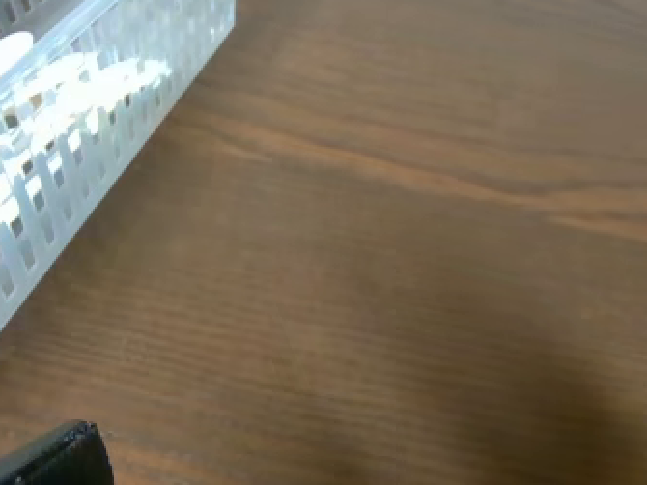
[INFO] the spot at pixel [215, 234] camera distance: 29 cm.
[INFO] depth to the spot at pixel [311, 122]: 35 cm.
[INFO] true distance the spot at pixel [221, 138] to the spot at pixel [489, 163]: 14 cm.
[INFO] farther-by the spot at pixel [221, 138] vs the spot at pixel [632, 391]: 9 cm.
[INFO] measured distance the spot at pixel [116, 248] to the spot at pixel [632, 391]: 23 cm.
